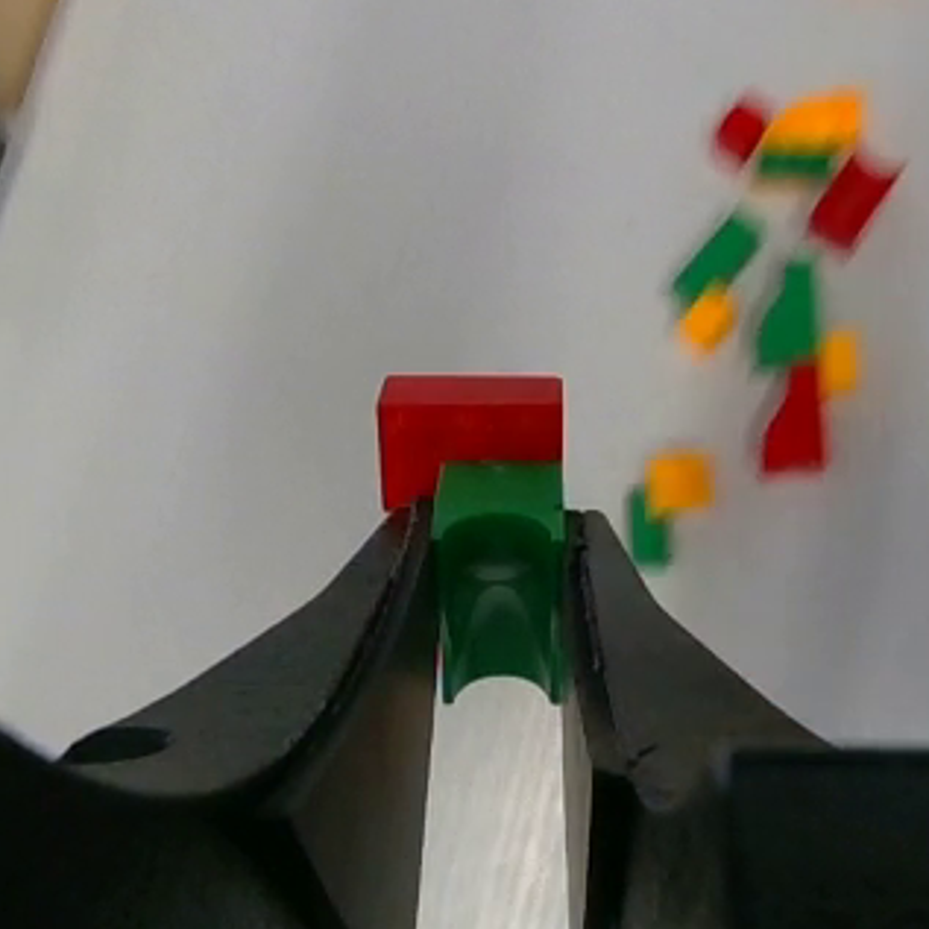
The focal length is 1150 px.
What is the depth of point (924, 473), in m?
0.333
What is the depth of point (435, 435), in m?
0.149
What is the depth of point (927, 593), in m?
0.325
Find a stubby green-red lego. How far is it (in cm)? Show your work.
Position in the image: (473, 441)
Endpoints: (379, 443), (561, 443)
Size in the image = 561 - 379 = 182 px
Physical size ≈ 2.4 cm
Depth = focal length · physical size / size in the image = 1150 · 2.4 / 182 = 15.2 cm
